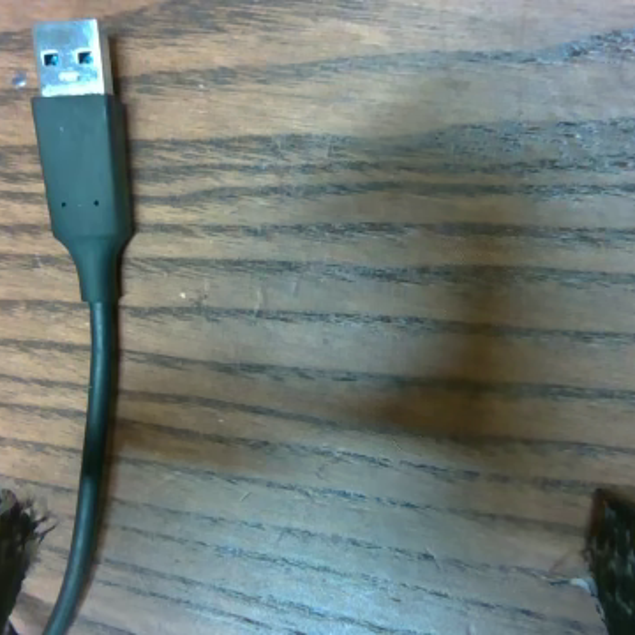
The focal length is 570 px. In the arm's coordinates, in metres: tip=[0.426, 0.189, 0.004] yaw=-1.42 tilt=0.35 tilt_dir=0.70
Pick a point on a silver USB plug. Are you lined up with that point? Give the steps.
Silver USB plug: at (69, 43)
Where the gripper would land: (329, 493)
Error right in the picture: about -0.045 m
Error up in the picture: about 0.081 m
Picture right, in the arm's axes = (cos(yaw), sin(yaw)) = (cos(-1.42), sin(-1.42)) = (0.150, -0.989)
Picture up, in the arm's axes = (-sin(yaw), cos(yaw)) = (0.989, 0.150)
Move = error right * picture right + error up * picture up = -0.045 * (0.150, -0.989) + 0.081 * (0.989, 0.150) = (0.073, 0.057) m
Goal = tip + move = (0.426, 0.189) + (0.073, 0.057) = (0.499, 0.246) m
Length of the move = sqrt(0.073^2 + 0.057^2) = 0.093 m
Lined up (within 0.02 m)? 0.093 >= 0.02, so no
